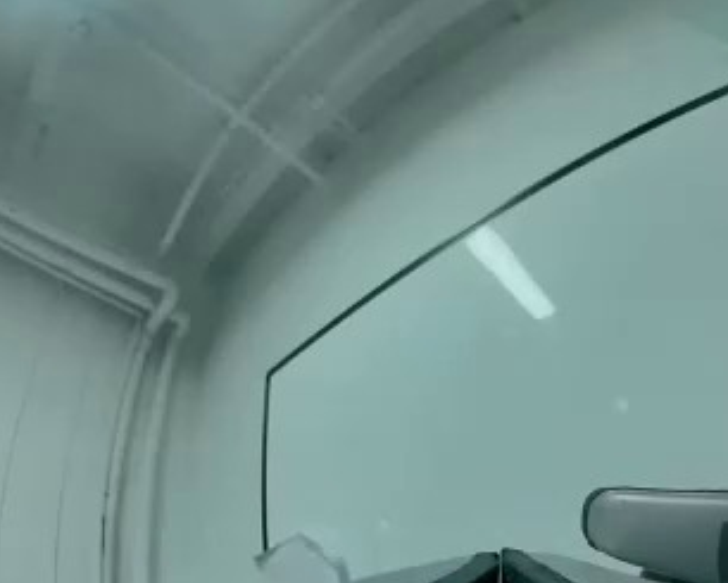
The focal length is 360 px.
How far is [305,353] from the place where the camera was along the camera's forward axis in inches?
31.36

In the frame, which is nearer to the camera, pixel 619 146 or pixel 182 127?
pixel 619 146

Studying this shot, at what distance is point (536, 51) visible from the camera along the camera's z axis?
54.96 inches

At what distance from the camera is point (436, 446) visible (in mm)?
423

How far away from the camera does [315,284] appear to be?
1.689m

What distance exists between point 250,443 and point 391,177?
1319mm

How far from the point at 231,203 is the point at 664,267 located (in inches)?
101.18

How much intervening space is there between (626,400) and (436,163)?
132.7 cm

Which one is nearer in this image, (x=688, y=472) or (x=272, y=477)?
(x=688, y=472)

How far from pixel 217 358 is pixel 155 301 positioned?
0.530 m

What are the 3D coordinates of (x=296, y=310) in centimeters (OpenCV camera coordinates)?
(-31.0, 8.3, 171.6)

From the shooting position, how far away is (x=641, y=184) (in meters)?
0.372

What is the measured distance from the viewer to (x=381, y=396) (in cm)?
54.8

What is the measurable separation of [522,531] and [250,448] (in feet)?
4.775

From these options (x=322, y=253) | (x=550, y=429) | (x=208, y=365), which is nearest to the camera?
(x=550, y=429)

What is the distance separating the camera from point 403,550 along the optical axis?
1.260ft

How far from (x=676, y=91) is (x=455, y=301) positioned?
0.987 meters

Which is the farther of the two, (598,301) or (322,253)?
(322,253)

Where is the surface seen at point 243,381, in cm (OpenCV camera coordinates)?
(-62.3, 43.5, 184.8)

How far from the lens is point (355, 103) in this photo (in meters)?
2.228

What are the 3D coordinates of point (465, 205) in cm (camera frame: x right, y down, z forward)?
(31.5, -28.8, 116.0)

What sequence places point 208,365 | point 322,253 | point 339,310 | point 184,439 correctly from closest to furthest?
point 339,310 → point 322,253 → point 184,439 → point 208,365

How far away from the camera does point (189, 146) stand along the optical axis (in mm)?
2442
